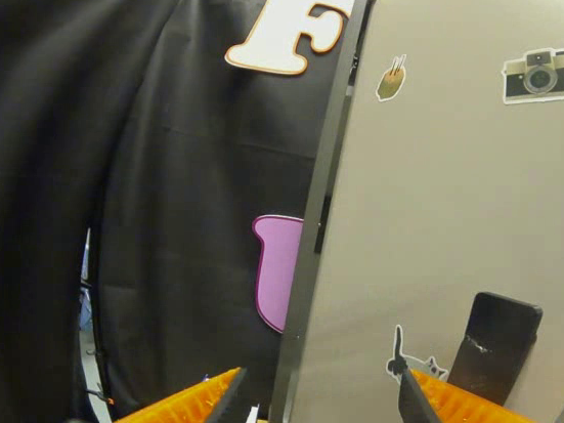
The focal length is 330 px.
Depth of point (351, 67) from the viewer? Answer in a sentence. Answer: It's roughly 11.9 in from the lens.
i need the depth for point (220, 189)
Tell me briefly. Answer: 26.3 in.
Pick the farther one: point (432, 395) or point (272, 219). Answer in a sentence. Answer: Point (272, 219) is farther.
